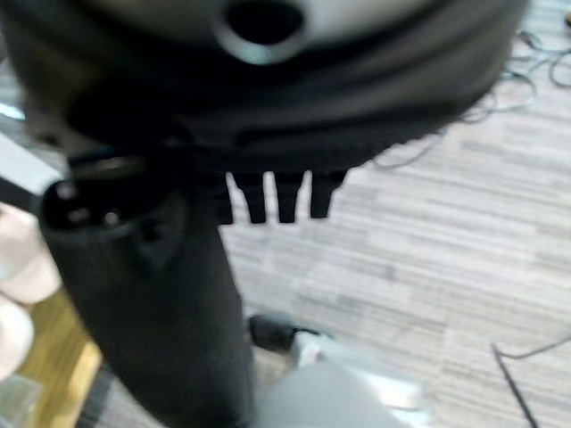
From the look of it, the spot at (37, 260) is 330 millimetres from the camera.
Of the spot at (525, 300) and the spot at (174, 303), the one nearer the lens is the spot at (174, 303).
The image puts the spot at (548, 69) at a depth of 703 millimetres.
